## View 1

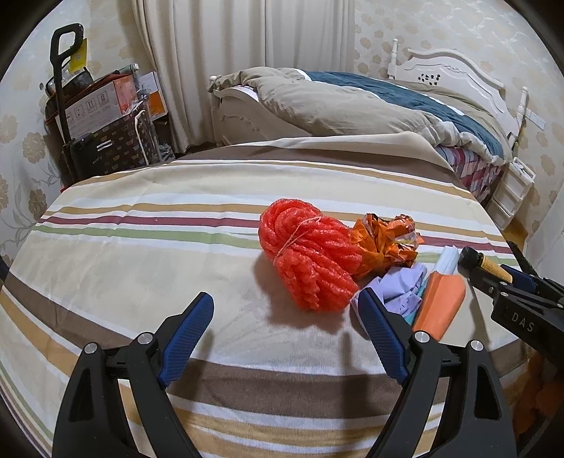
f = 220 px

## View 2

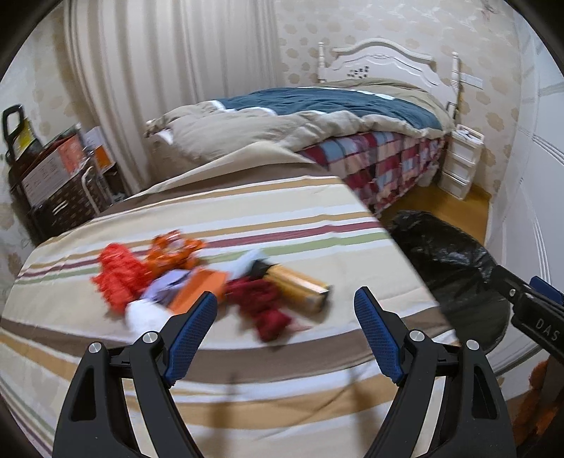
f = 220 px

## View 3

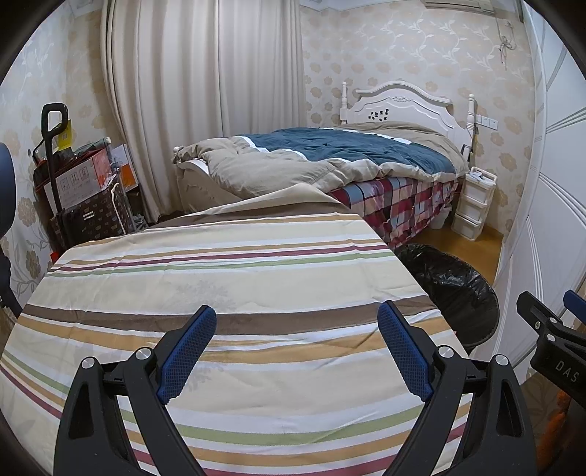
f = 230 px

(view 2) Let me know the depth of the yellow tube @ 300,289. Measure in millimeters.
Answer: 159 mm
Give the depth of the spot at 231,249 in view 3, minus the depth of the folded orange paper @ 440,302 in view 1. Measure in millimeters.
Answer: 246 mm
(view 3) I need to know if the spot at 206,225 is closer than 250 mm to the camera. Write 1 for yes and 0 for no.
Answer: 0
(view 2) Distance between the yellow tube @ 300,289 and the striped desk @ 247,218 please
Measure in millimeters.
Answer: 132 mm
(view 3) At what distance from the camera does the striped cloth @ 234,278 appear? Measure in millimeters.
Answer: 302 mm
